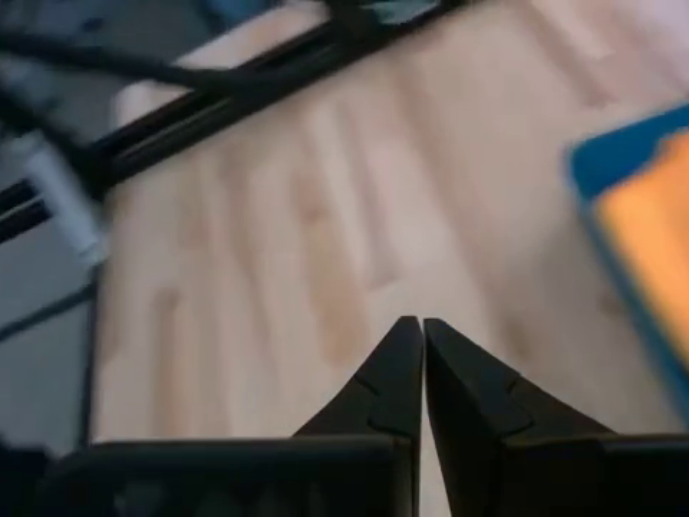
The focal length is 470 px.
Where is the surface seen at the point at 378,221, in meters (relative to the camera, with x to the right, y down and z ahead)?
(0.031, -0.033, 0.420)

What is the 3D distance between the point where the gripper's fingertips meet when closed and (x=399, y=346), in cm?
2.3

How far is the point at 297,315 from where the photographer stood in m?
0.411

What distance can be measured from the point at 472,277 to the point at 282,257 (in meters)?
0.182

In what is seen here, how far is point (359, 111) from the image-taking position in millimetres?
496

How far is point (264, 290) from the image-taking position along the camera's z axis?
17.20 inches

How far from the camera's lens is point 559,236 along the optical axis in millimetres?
345

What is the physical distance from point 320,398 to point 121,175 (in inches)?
16.12

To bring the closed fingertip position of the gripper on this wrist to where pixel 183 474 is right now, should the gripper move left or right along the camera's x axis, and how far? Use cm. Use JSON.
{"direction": "left", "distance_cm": 3.3}

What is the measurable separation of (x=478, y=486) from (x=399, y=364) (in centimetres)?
2.2

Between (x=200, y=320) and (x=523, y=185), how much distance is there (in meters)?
0.316

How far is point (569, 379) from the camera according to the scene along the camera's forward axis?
29.9 centimetres

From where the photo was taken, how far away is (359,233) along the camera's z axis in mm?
423

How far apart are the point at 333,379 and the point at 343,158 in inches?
8.73

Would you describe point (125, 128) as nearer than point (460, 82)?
No

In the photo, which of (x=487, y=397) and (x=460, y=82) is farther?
(x=460, y=82)

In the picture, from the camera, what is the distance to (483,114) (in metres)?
0.427

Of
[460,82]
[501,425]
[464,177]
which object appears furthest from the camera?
[460,82]

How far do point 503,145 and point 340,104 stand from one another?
7.61 inches

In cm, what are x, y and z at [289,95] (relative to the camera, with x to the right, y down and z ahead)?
(-6.3, -19.1, 55.4)

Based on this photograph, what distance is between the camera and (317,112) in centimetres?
52.1

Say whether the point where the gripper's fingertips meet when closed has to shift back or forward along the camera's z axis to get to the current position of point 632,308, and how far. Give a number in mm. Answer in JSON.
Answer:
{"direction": "forward", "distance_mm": 193}

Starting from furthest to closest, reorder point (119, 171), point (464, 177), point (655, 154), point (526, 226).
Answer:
point (119, 171) → point (464, 177) → point (526, 226) → point (655, 154)

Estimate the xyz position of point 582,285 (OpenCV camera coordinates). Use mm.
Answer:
(172, 19, 322)

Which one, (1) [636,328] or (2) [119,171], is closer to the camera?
(1) [636,328]

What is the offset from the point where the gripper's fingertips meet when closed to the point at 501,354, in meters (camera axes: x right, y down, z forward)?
(0.092, 0.050, 0.217)

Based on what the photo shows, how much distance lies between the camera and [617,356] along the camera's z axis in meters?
0.292
